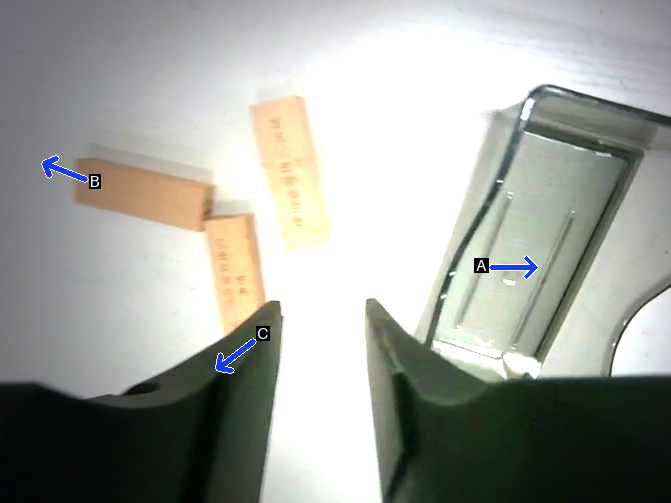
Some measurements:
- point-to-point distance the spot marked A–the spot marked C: 7.1 inches
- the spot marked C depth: 3.4 inches
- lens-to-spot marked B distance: 9.4 inches
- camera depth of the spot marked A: 8.4 inches
